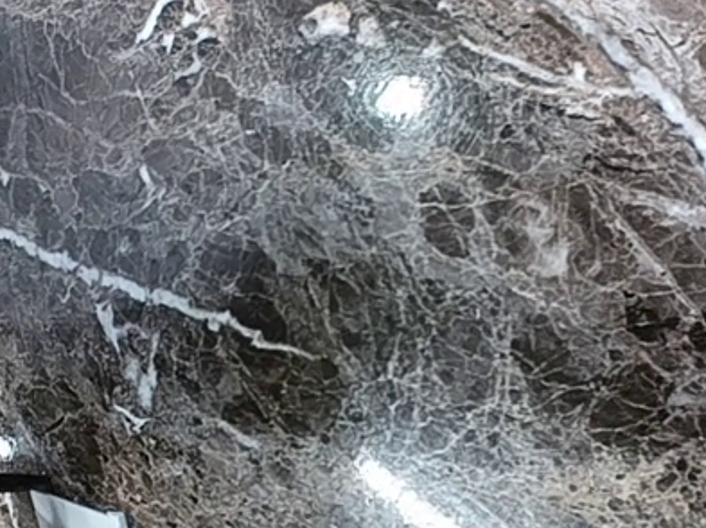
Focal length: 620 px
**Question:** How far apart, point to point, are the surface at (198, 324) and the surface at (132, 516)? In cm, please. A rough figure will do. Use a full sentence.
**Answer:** The surface at (132, 516) lies at a distance from the surface at (198, 324) of about 8 cm.

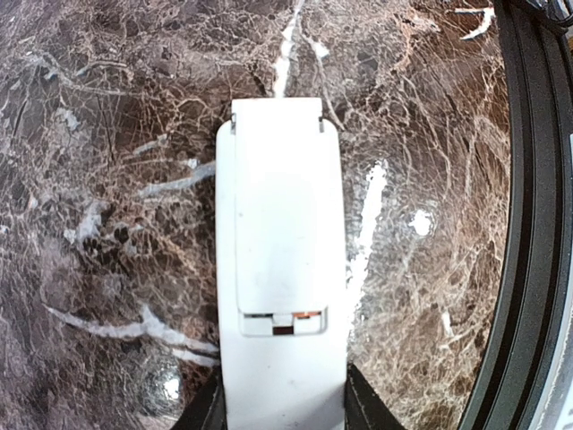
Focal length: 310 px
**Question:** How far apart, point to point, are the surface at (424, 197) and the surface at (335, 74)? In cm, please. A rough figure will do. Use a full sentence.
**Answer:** The surface at (335, 74) lies at a distance from the surface at (424, 197) of about 6 cm.

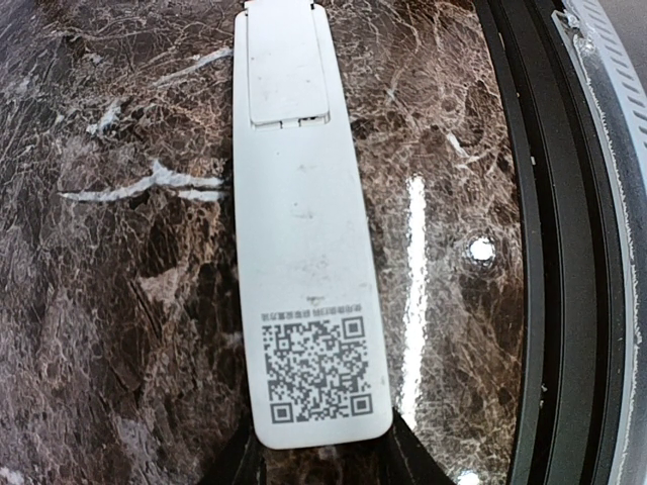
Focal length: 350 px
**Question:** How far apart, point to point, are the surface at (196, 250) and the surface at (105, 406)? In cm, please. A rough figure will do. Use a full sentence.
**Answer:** The surface at (105, 406) lies at a distance from the surface at (196, 250) of about 6 cm.

